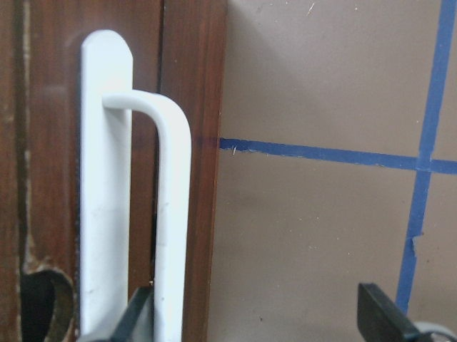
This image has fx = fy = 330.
[request] Give me the range from the camera to the smooth white bar handle located at [108, 97]. (Unit: cm)
[reply] I'd say 12.2 centimetres.
[request] Move the jaws to point at the smooth white bar handle located at [108, 97]: how far each way in cm?
[reply] Jog 5.7 centimetres to the left and 8.9 centimetres up.
